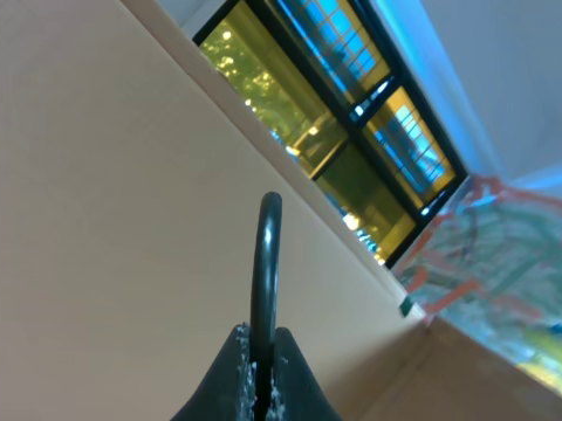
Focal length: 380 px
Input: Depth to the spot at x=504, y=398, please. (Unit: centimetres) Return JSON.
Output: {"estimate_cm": 82.2}
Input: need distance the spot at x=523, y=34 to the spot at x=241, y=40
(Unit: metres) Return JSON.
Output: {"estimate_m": 1.451}
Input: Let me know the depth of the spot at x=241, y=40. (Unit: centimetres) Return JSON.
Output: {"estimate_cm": 209.5}
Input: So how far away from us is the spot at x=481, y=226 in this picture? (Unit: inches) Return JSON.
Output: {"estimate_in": 117.7}
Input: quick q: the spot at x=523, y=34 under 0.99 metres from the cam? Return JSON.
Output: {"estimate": false}
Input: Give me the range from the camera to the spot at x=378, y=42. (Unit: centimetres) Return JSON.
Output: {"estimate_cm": 247.8}
